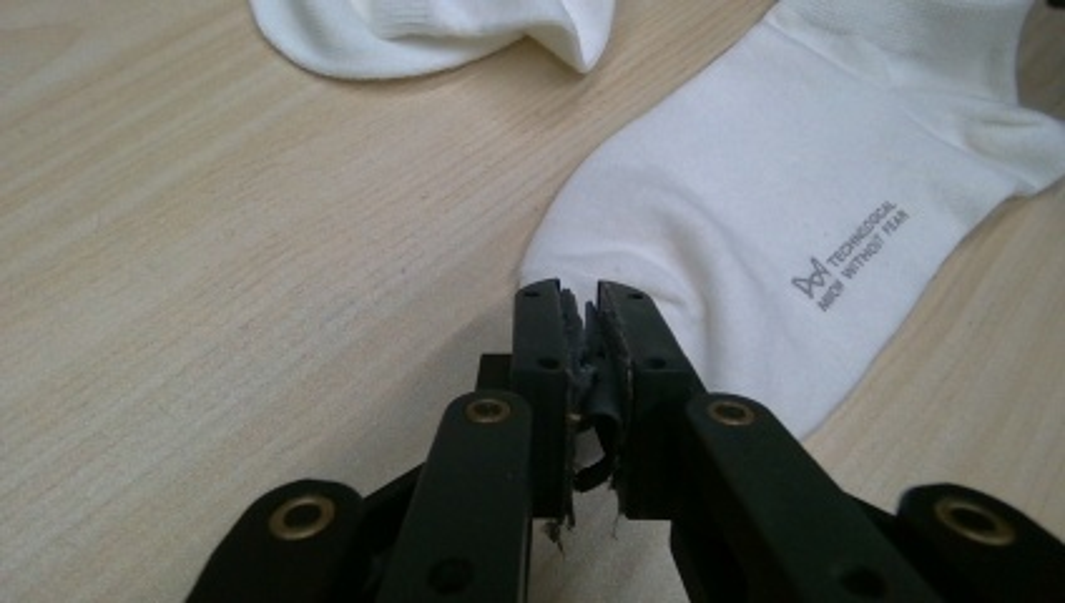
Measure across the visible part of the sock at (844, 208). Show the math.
Real size ≈ 8.2 cm
Opposite edges: (703, 70), (922, 285)
Apparent size = sqrt((922 - 703)^2 + (285 - 70)^2) = 307 px
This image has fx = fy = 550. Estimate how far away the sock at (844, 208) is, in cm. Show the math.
Depth = focal length * real size / apparent size = 550 * 8.2 / 307 = 14.7 cm
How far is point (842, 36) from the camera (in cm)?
17.4
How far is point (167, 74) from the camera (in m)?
0.127
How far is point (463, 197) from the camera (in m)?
0.127
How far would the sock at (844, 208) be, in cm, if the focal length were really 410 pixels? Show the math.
Depth = focal length * real size / apparent size = 410 * 8.2 / 307 = 11.0 cm
